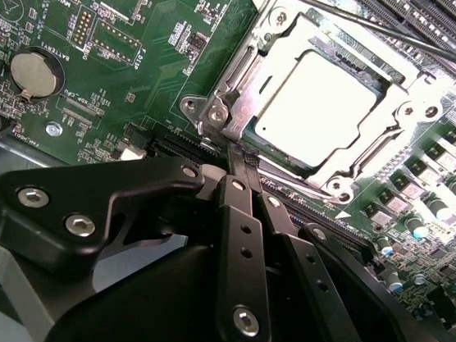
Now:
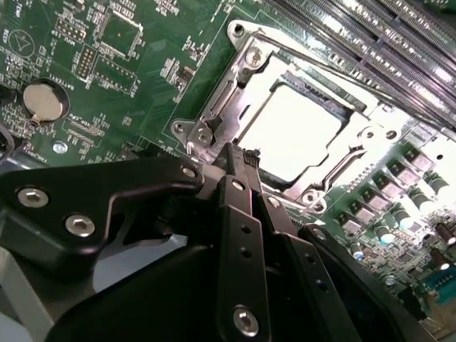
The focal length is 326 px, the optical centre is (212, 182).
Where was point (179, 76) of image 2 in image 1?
[190, 44]
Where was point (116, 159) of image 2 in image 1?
[117, 143]
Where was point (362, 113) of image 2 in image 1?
[401, 86]
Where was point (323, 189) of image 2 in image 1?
[351, 175]
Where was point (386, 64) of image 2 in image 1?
[431, 27]
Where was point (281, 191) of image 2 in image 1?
[304, 178]
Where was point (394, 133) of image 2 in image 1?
[434, 109]
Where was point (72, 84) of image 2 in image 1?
[67, 53]
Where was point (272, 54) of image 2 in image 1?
[300, 15]
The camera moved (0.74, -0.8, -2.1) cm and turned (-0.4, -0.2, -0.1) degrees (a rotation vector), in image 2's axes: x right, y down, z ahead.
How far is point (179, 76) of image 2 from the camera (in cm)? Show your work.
In image 1: (190, 44)
Lens distortion: small
Without the rotation = (190, 44) rotated by (0.4, 0.2, 0.1) degrees = (191, 41)
Disparity in y = 41 − 76 = -35 px
Pixels from centre = 41 − 182 = -141 px
Depth = (focal length × move down − pixels from centre × move ahead) / disparity = (326 × (-0.8) − (-141) × (-2.1)) / (-35) = (-260.8 − 296.1) / (-35) = -556.9 / (-35) = 15.9 cm
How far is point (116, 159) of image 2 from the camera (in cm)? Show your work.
In image 1: (117, 143)
Lens distortion: small
Without the rotation = (117, 143) rotated by (0.4, 0.2, 0.1) degrees = (118, 141)
Disparity in y = 141 − 159 = -18 px
Pixels from centre = 141 − 182 = -41 px
Depth = (focal length × move down − pixels from centre × move ahead) / disparity = (326 × (-0.8) − (-41) × (-2.1)) / (-18) = (-260.8 − 86.1) / (-18) = -346.9 / (-18) = 19.3 cm
